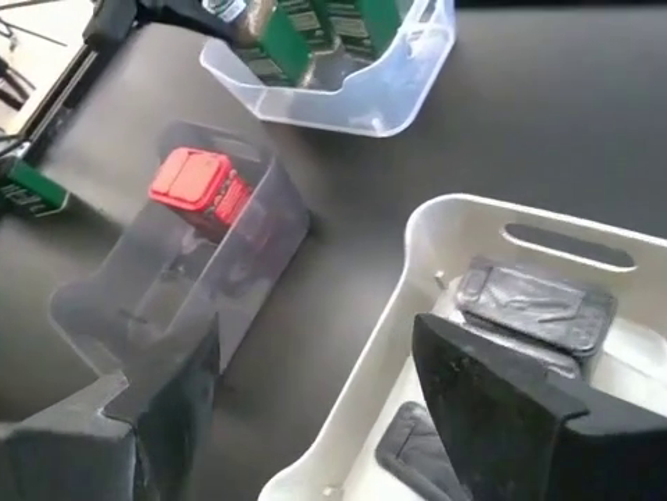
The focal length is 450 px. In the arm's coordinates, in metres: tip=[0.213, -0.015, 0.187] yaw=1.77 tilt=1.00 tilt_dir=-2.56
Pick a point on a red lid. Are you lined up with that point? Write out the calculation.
Red lid: pixel (195, 169)
Going straight down, the gripper lands at: (475, 442)
Offset right in the picture ≈ -0.145 m
Offset up in the picture ≈ 0.193 m
Picture right, in the arm's axes = (cos(yaw), sin(yaw)) = (cos(1.77), sin(1.77)) = (-0.198, 0.980)
Picture up, in the arm's axes = (-sin(yaw), cos(yaw)) = (-0.980, -0.198)
Move = offset right × picture right + offset up × picture up = -0.145 × (-0.198, 0.980) + 0.193 × (-0.980, -0.198) = (-0.160, -0.180) m
Target = tip + move = (0.213, -0.015) + (-0.160, -0.180) = (0.053, -0.195) m
Distance to move = √((-0.160)² + (-0.180)²) = 0.241 m
Lined up (within 0.02 m)? 0.241 ≥ 0.02, so no
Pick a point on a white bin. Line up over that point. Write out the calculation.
White bin: pixel (662, 340)
Going straight down, the gripper lands at: (475, 442)
Offset right in the picture ≈ 0.101 m
Offset up in the picture ≈ 0.041 m
Picture right, in the arm's axes = (cos(yaw), sin(yaw)) = (cos(1.77), sin(1.77)) = (-0.198, 0.980)
Picture up, in the arm's axes = (-sin(yaw), cos(yaw)) = (-0.980, -0.198)
Move = offset right × picture right + offset up × picture up = 0.101 × (-0.198, 0.980) + 0.041 × (-0.980, -0.198) = (-0.060, 0.091) m
Target = tip + move = (0.213, -0.015) + (-0.060, 0.091) = (0.153, 0.076) m
Distance to move = √((-0.060)² + 0.091²) = 0.109 m
Lined up to begin with (within 0.02 m)? 0.109 ≥ 0.02, so no
